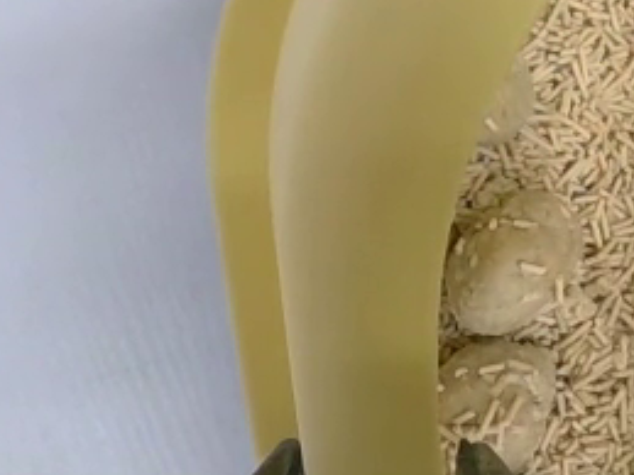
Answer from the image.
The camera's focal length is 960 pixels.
Estimate the distance that separates point (152, 437) and point (148, 209). In centimetres, please. Answer in JSON. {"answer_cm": 5.7}
Give me the depth of point (412, 419). In centimetres, please. Answer in JSON. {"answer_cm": 9.6}
Which of point (370, 307) or point (148, 209) is the shorter distance from the camera? Answer in JSON. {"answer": "point (370, 307)"}
